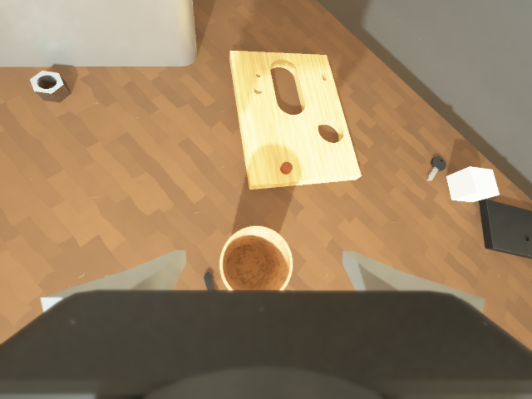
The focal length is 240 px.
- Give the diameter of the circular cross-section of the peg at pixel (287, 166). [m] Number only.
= 0.013
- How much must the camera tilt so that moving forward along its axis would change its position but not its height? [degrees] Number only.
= 70
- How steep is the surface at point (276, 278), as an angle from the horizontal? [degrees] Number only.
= 86
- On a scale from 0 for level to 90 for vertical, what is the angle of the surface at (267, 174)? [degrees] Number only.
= 0
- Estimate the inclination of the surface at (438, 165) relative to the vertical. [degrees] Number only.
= 89
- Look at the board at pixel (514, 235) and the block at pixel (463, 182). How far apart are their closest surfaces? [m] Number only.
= 0.012
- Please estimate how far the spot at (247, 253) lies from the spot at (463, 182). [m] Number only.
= 0.287
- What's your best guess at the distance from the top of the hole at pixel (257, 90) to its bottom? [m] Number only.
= 0.006
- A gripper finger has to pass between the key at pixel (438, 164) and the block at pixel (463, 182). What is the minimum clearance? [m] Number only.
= 0.009
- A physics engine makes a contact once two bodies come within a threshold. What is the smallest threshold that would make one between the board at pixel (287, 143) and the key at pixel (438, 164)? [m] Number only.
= 0.105
